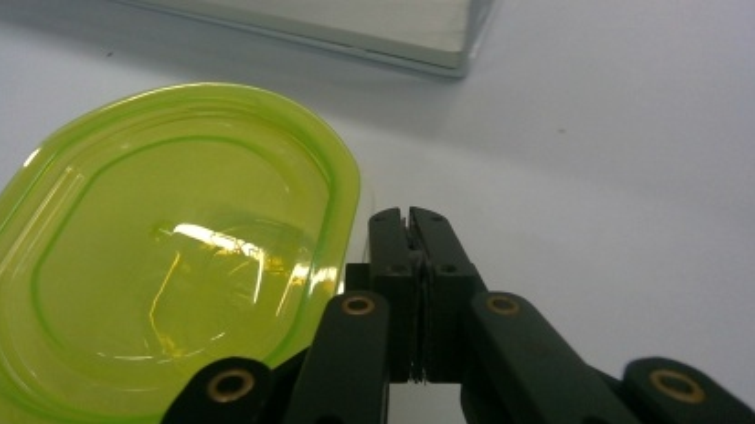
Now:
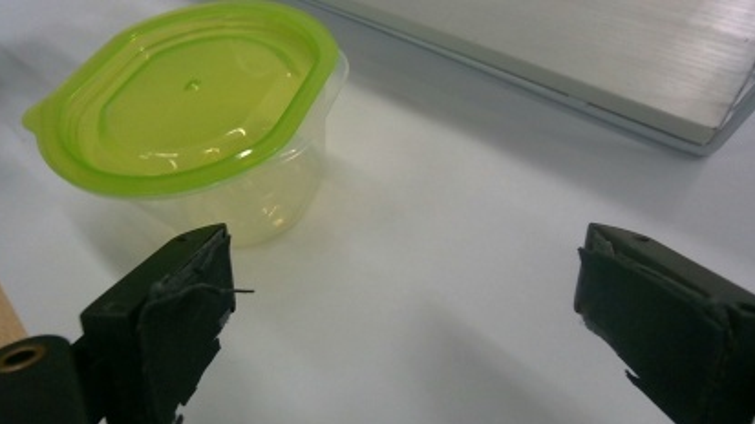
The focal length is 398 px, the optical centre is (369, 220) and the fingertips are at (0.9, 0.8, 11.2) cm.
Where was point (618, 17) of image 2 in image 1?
out of view
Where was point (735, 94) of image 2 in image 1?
[466, 20]
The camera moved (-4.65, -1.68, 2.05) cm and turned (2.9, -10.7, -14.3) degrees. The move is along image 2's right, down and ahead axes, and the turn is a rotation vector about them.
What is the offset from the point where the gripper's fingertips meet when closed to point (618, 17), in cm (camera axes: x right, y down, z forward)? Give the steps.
In image 1: out of view, so can't triangulate
Depth by eye ≈ 20.8 cm
Right of the camera ≈ 13.2 cm
Down from the camera ≈ -10.7 cm
Offset = (right, down, depth) − fingertips = (13.2, -10.7, 20.8) − (0.9, 0.8, 11.2) = (12.3, -11.5, 9.6) cm
Would closing now pinch that exact spot? no
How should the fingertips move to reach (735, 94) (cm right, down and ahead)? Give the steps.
In image 1: (466, 20)
Lens distortion: small
Without the rotation = (466, 20) rotated by (-2.9, 10.7, 14.3) degrees = (594, 71)
Shift in x = 594 − 735 = -141 px
Pixels from centre = 594 − 369 = 225 px
Depth = (focal length × move right − pixels from centre × move ahead) / shift = (398 × (-4.65) − 225 × 2.05) / (-141) = (-1850.7 − 461.25) / (-141) = -2311.95 / (-141) = 16.4 cm
Right of the camera ≈ 15.2 cm
Down from the camera ≈ -5.3 cm
Offset = (right, down, depth) − fingertips = (15.2, -5.3, 16.4) − (0.9, 0.8, 11.2) = (14.3, -6.1, 5.2) cm
Would closing now pinch that exact spot? no
